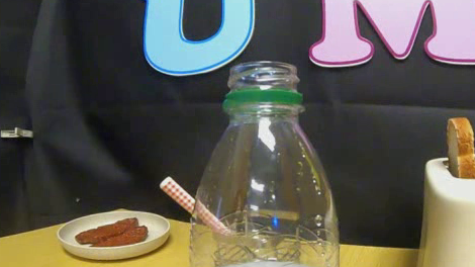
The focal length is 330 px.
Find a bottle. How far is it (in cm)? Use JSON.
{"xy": [266, 240], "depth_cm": 10.5}
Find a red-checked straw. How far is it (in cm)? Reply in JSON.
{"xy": [172, 187], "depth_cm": 28.0}
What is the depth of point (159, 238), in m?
0.483
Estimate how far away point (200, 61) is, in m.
0.666
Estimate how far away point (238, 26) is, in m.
0.620
